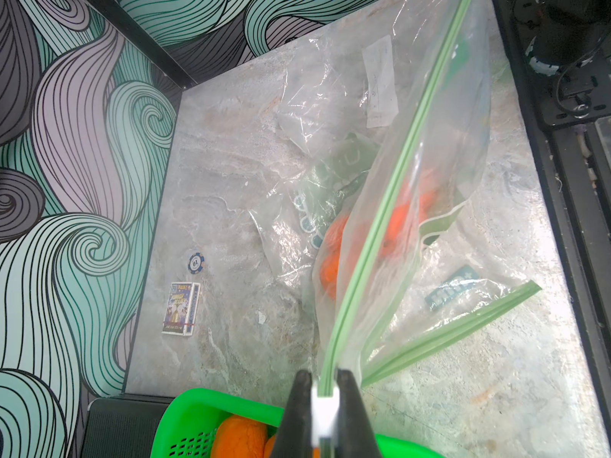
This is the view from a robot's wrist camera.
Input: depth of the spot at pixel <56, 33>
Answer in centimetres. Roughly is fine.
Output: 51cm.
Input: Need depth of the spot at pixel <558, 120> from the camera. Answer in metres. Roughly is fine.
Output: 0.29m.
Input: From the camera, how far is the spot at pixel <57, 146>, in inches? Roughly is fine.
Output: 19in.
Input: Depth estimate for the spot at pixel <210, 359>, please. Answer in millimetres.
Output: 445mm.
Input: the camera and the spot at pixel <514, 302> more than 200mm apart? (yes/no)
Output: Yes.
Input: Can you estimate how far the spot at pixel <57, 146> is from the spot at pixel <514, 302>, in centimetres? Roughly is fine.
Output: 75cm.
